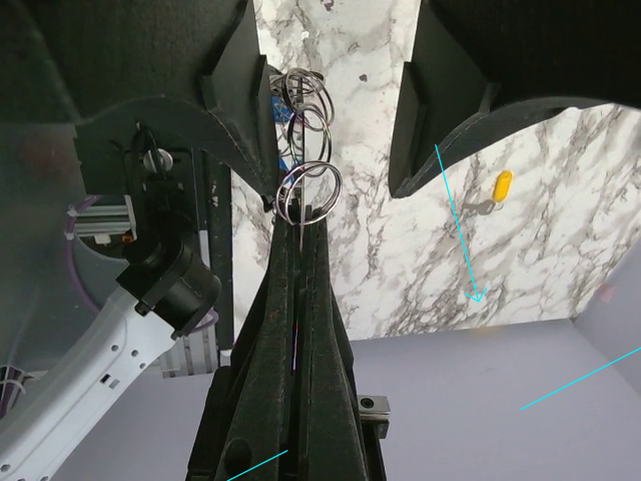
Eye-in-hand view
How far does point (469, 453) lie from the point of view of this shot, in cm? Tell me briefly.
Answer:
Approximately 59.7 centimetres.
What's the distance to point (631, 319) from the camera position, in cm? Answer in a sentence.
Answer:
It's roughly 71.6 centimetres from the lens.
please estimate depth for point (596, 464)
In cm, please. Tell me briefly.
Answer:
Maybe 60.1 centimetres.
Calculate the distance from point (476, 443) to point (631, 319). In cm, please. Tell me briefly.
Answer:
About 38.7 centimetres, straight-line.
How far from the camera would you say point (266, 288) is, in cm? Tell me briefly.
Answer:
13.2 centimetres from the camera.
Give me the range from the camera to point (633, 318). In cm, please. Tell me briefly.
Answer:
About 71.4 centimetres from the camera.
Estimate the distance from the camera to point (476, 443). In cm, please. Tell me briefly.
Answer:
About 61.1 centimetres from the camera.
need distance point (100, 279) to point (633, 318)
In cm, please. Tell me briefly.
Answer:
About 89.5 centimetres, straight-line.
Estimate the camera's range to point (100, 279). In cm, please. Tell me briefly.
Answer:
Depth: 51.1 centimetres.
